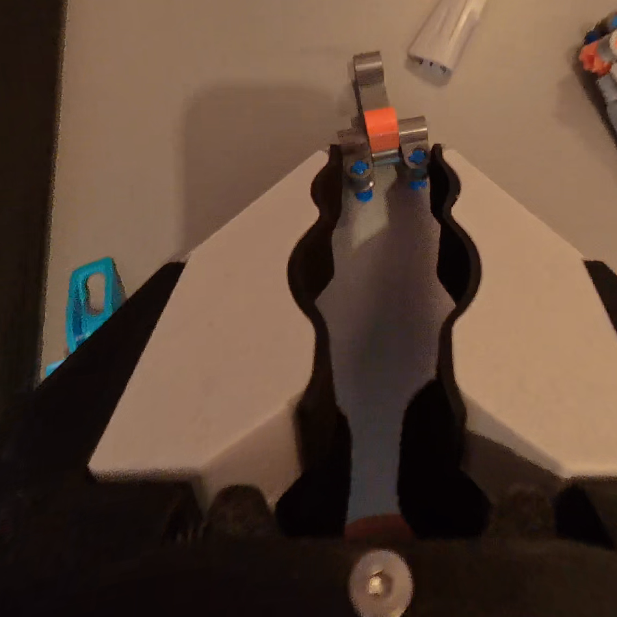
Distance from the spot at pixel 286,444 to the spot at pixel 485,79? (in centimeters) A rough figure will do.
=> Around 13 centimeters.
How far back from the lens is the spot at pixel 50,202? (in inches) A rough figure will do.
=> Looks like 7 inches.
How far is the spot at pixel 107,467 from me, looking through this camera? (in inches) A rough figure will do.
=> 3 inches, roughly.
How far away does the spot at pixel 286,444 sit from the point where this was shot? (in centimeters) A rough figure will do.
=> Around 7 centimeters.
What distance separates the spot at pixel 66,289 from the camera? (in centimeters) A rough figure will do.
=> Roughly 17 centimeters from the viewpoint.
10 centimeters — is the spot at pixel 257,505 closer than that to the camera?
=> Yes
